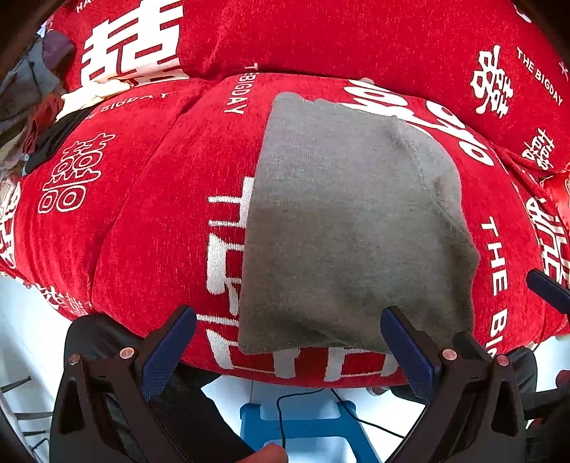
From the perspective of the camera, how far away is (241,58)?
32.9cm

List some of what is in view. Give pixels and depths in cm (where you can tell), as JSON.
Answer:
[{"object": "blue stool", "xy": [299, 427], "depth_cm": 39.5}, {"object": "red sofa seat", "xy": [160, 221], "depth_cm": 20.0}, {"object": "grey cloth", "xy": [353, 228], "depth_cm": 14.9}, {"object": "thin black cable", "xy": [280, 417]}]

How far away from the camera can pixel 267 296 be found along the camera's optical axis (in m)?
0.137

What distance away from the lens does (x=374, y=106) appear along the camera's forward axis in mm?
301

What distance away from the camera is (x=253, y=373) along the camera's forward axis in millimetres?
194

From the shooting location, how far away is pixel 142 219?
0.669 ft

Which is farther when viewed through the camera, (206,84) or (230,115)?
(206,84)

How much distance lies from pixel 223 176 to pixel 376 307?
18.5 cm

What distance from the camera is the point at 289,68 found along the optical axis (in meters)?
0.349

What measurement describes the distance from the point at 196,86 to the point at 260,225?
1.439 ft

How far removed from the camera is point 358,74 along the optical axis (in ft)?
1.105

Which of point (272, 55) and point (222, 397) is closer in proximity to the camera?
point (272, 55)

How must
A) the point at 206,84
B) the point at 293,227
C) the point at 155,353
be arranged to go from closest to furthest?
the point at 155,353, the point at 293,227, the point at 206,84

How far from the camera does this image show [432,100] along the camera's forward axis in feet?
1.107

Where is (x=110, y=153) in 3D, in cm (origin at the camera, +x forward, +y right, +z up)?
(24.8, -28.0, 14.3)

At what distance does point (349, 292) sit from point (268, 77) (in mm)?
422

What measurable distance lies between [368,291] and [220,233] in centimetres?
13.2

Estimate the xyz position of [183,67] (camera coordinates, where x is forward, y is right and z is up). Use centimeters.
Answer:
(34.3, -23.4, 39.9)
